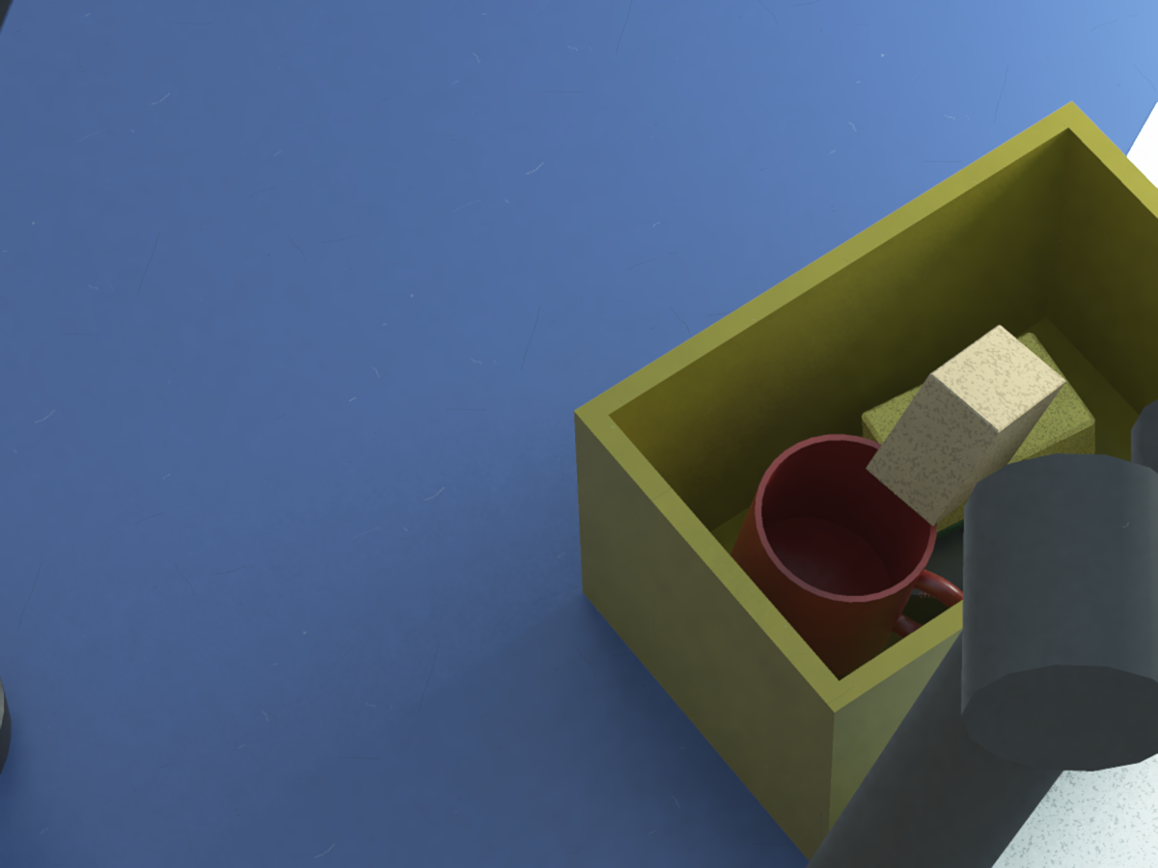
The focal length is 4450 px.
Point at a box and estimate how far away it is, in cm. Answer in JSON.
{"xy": [965, 423], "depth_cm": 205.9}
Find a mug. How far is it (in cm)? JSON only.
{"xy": [838, 550], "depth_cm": 219.0}
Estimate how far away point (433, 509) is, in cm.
225.7
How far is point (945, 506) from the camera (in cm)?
208.2
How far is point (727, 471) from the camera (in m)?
2.204
